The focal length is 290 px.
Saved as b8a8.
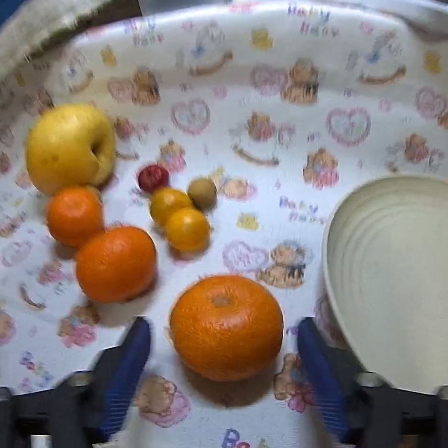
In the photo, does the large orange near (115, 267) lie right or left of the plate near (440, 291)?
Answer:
left
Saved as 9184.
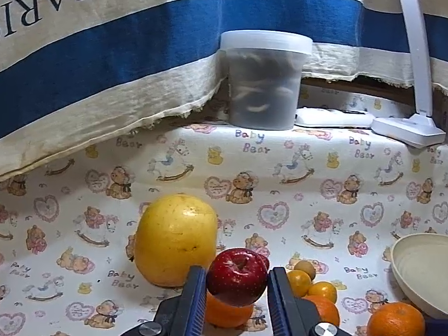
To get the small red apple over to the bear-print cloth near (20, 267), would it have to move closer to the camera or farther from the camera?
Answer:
farther
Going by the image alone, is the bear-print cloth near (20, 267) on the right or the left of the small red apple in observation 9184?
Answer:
left
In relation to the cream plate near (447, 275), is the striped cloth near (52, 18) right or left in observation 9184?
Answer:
left
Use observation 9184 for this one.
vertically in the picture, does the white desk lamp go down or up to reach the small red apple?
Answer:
down
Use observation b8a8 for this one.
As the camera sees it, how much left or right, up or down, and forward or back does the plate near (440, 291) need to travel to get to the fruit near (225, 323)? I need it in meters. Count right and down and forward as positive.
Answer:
-0.133, 0.002, -0.030
